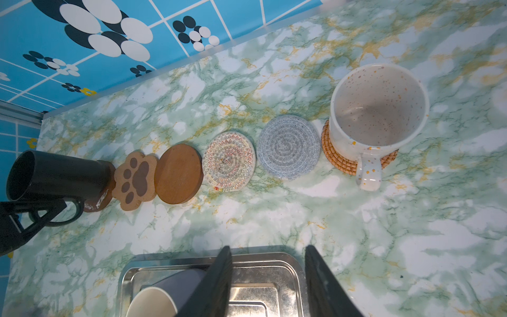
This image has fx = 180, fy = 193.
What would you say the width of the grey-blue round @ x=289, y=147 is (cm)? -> About 10.8 cm, judging by the image.
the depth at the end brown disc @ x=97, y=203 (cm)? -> 38.5 cm or so.
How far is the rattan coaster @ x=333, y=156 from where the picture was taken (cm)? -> That's 27.5 cm.
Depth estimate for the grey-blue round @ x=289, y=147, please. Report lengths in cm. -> The grey-blue round @ x=289, y=147 sits about 29.8 cm away.
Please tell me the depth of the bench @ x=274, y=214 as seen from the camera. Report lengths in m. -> The bench @ x=274, y=214 sits about 0.286 m away.
